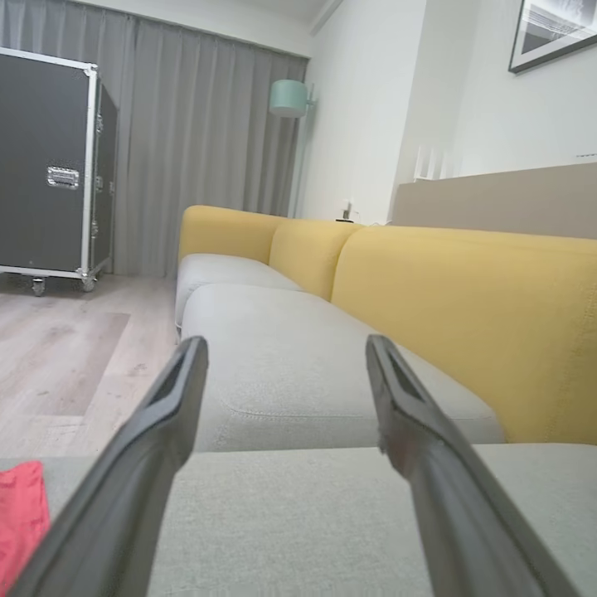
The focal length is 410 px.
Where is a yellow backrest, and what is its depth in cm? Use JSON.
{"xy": [546, 316], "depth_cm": 74.5}
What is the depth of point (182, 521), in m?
0.315
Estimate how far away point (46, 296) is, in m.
2.354
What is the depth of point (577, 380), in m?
0.709
